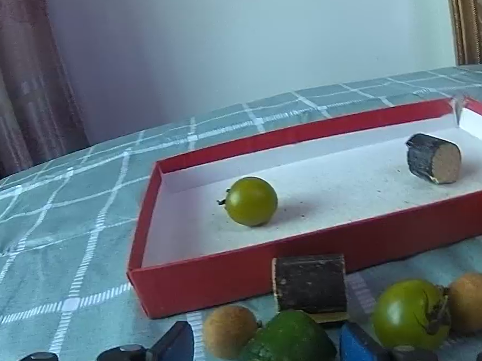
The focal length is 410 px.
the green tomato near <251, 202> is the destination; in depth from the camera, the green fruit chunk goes farther
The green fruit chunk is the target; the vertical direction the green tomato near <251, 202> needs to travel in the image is down.
